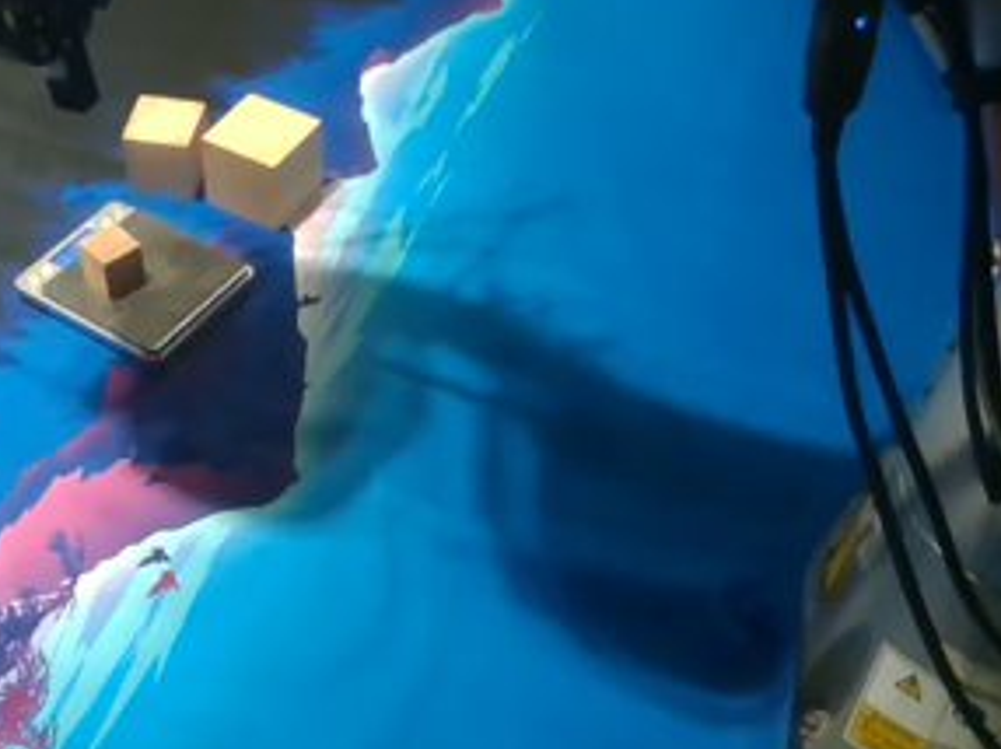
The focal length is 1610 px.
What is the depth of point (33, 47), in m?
0.787
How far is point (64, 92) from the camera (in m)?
0.826
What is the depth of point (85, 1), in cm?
81.1
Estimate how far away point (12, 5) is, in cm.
79.4
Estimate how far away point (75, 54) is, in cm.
82.7
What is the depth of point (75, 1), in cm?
80.5
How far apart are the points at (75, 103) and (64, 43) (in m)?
0.038
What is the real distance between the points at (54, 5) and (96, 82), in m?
0.062
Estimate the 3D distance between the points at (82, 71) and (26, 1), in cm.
5.3
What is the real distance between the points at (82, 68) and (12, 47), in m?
0.063
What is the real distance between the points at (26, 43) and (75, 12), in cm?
3.9
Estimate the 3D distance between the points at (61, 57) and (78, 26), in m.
0.018
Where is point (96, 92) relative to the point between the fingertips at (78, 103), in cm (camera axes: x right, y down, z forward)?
1.0, -0.4, -0.6
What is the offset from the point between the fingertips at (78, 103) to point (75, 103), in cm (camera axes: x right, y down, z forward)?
0.0, 0.2, -1.3
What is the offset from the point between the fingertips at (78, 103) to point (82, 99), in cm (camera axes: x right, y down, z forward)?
0.4, 0.1, -1.5
